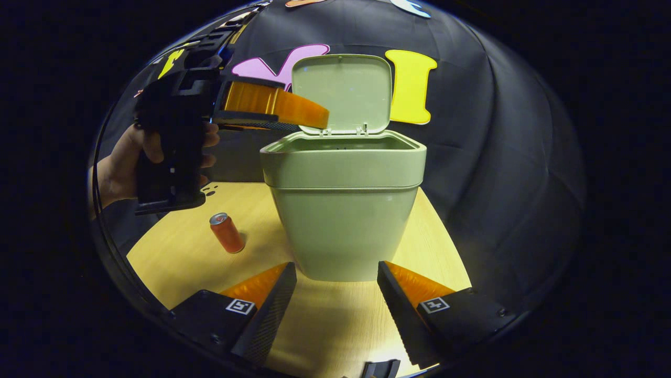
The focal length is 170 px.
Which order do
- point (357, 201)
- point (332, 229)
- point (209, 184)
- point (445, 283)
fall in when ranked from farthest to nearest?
point (209, 184)
point (445, 283)
point (332, 229)
point (357, 201)

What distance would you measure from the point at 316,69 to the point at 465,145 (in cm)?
56.2

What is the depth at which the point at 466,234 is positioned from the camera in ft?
1.77

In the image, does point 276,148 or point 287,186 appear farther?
point 276,148

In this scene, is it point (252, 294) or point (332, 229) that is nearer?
point (252, 294)

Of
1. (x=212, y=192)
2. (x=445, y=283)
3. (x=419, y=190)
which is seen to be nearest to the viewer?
(x=445, y=283)

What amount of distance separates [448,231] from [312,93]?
0.81 m

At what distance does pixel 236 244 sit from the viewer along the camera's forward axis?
365mm

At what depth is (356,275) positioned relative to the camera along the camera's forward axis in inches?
11.34

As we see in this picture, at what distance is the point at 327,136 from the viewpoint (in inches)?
12.78

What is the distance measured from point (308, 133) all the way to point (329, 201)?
20.6 cm

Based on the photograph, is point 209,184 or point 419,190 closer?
point 419,190

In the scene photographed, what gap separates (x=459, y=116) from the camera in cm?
39.7

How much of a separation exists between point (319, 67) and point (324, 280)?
1.594ft

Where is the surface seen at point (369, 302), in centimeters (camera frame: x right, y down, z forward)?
(6.4, 23.1, 25.4)

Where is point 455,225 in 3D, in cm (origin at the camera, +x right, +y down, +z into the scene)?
(54.4, 15.6, 61.6)

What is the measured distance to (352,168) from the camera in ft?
0.55

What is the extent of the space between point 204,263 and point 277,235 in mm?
247

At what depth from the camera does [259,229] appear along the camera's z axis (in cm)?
47.2

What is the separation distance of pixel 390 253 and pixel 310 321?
0.664 ft

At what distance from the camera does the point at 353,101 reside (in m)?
0.28

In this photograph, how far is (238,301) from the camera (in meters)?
0.07

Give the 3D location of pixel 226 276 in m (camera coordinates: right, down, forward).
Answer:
(-0.263, 0.223, 0.295)
